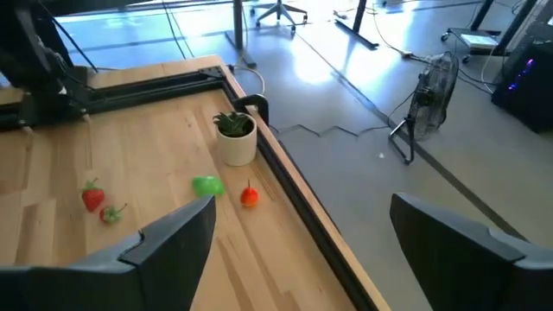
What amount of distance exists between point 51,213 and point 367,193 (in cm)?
145.6

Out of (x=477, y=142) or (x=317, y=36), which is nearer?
(x=477, y=142)

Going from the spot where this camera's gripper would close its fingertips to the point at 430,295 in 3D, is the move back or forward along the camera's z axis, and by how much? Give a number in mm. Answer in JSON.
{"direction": "back", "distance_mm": 25}

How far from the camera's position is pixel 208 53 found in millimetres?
2637

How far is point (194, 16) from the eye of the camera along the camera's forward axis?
3222mm

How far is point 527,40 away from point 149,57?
10.567ft

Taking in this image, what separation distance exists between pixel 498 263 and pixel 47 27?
1.042 meters

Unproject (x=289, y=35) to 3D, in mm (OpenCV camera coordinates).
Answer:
(78, -1303, 3041)

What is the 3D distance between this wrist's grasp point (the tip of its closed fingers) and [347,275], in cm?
33.8

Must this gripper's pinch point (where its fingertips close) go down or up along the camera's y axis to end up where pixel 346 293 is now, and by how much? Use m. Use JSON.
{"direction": "down", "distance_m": 0.175}

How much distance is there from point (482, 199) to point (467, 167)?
265 millimetres

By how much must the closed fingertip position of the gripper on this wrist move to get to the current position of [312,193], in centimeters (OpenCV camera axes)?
(4.5, 5.1, 39.8)

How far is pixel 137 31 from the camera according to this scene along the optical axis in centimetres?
285.9

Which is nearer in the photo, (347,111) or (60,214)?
(60,214)

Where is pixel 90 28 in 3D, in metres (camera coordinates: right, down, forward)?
(-1.959, -1.294, 2.829)

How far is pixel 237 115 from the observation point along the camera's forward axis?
0.526 metres

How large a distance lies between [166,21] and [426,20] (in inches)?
127.26

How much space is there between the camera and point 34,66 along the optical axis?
0.510 meters

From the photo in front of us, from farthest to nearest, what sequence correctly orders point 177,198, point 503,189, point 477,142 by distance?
1. point 477,142
2. point 503,189
3. point 177,198

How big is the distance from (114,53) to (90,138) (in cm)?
240.6

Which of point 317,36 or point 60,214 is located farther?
point 317,36

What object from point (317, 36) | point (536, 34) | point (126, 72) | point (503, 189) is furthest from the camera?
point (317, 36)

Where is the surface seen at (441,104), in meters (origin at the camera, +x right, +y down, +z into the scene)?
(1.038, -0.333, 1.804)

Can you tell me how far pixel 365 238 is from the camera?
4.638 ft

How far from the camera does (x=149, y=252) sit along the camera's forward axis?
0.202ft

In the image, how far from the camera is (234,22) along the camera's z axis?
2544 millimetres

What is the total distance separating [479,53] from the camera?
9.373 ft
